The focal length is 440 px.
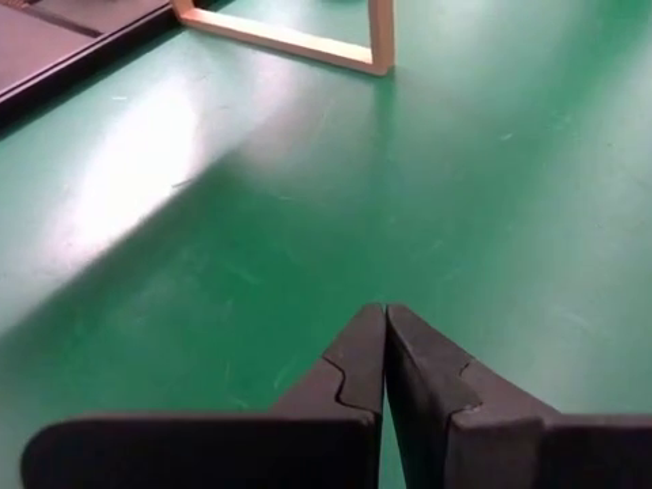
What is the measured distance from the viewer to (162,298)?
240mm

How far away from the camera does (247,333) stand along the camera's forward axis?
218 millimetres

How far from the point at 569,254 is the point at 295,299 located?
14.1 cm

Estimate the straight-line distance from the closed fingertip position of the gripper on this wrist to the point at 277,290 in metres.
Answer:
0.129

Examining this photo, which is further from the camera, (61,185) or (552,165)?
(61,185)

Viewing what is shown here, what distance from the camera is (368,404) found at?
0.060 meters

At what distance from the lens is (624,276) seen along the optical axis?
0.203 m

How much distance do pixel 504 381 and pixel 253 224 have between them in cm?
21.4

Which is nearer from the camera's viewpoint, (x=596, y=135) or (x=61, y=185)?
(x=596, y=135)

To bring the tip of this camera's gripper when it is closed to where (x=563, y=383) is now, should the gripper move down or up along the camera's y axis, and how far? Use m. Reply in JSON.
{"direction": "down", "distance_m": 0.038}

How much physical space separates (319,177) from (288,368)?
0.129 m

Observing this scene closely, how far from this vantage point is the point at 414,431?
7.4 centimetres

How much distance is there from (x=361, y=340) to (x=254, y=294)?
0.514ft

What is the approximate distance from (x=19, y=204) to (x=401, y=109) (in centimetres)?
27.6

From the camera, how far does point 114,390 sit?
0.210 m

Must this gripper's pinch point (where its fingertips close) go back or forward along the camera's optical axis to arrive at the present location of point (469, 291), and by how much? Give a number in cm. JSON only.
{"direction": "forward", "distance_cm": 10.3}

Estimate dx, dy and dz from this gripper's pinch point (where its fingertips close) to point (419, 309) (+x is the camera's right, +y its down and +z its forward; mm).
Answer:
(30, 11, 101)

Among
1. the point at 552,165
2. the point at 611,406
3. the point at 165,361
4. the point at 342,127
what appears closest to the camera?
the point at 611,406

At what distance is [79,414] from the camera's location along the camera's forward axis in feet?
0.672

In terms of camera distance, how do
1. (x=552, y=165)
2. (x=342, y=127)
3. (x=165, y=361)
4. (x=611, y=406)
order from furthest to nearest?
(x=342, y=127), (x=552, y=165), (x=165, y=361), (x=611, y=406)

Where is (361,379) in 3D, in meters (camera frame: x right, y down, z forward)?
(0.006, 0.021, 0.066)

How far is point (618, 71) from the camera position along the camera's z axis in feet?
1.000

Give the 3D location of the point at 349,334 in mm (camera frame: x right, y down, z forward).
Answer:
(5, 17, 85)

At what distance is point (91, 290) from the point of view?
0.252 metres

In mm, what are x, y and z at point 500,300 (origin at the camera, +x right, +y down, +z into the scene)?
(83, 27, 205)

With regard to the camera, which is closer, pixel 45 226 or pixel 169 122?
pixel 45 226

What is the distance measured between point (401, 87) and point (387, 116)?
3.7 cm
